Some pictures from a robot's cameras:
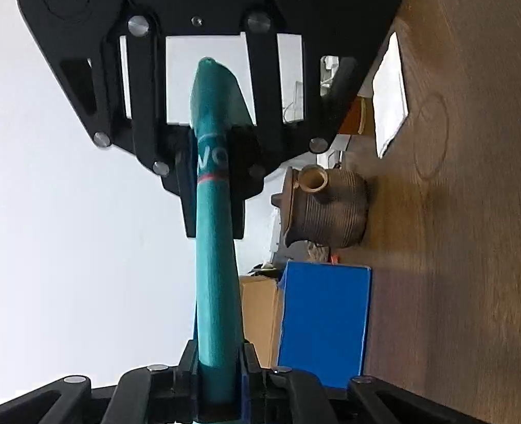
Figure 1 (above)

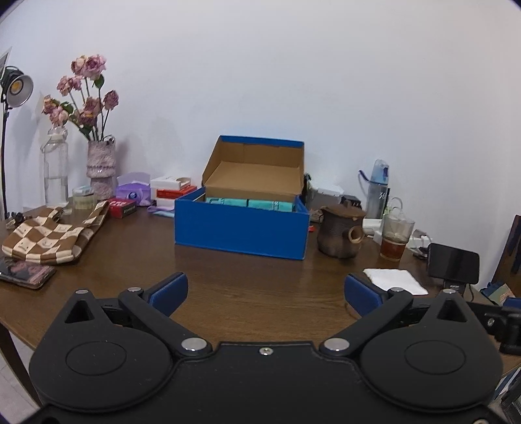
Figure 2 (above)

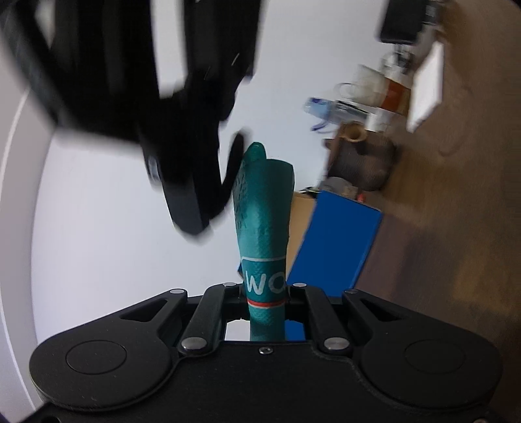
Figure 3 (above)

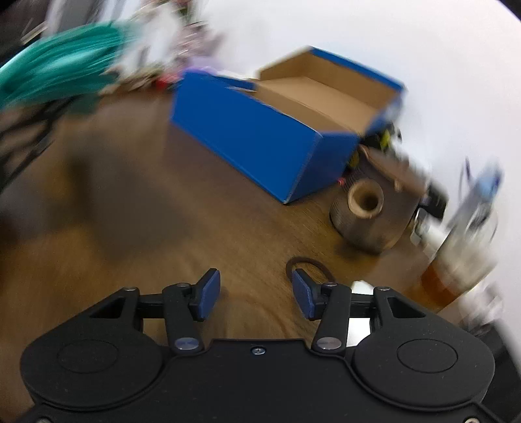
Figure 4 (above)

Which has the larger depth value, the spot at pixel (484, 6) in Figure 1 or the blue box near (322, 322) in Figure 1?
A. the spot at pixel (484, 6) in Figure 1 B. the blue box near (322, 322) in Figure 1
B.

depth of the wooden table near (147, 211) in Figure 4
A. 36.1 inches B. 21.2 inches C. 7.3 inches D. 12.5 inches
C.

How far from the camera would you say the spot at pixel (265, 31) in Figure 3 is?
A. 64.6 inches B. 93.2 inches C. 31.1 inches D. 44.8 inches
C.

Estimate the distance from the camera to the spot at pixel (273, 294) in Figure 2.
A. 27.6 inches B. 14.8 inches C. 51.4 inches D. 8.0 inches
B.

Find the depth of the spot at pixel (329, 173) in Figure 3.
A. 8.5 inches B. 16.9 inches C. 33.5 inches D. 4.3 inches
B.

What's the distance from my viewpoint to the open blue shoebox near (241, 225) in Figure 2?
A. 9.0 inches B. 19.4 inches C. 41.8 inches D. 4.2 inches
B.

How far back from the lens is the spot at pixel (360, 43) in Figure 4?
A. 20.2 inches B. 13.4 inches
B.

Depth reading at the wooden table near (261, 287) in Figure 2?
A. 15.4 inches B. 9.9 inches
A.

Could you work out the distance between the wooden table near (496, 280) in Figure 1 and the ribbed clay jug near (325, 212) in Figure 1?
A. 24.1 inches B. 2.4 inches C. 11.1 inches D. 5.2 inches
C.

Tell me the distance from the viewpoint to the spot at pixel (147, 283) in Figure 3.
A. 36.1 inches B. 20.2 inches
A.

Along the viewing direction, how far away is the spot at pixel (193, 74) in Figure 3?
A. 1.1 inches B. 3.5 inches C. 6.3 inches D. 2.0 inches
B.

